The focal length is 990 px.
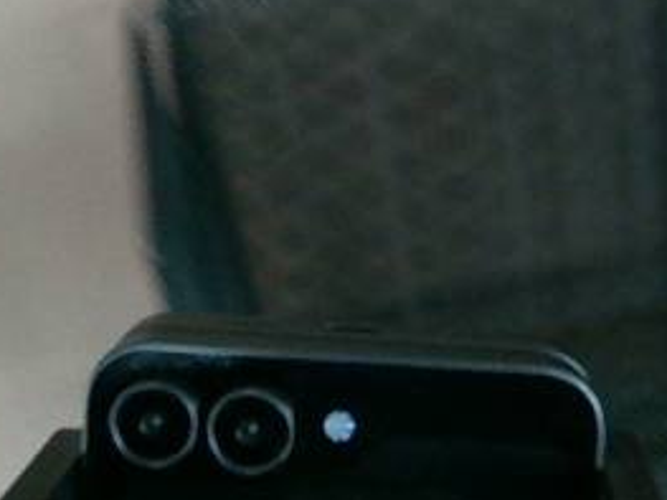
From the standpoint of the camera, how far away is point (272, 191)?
400mm

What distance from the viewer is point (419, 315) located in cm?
43.7

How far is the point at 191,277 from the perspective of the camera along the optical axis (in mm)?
327

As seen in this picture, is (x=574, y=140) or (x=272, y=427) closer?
(x=272, y=427)

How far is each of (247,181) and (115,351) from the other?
0.257 metres

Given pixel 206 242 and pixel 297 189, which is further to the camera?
pixel 297 189

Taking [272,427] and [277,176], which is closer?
[272,427]

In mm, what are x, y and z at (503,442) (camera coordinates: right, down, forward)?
(24, 26, 140)

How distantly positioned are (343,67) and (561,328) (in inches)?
6.41

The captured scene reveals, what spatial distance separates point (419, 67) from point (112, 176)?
0.128 metres

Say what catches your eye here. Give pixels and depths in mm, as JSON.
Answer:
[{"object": "basket", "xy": [615, 186], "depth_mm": 413}]

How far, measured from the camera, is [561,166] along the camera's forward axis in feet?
1.330

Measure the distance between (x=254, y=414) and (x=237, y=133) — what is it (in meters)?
0.254

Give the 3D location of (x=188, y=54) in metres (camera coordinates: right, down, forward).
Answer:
(-0.054, -0.073, 0.366)

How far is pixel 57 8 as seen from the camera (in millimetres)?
358

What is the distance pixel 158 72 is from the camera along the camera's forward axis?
0.311 m

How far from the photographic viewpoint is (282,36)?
1.205 feet

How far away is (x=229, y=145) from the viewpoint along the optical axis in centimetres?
38.8
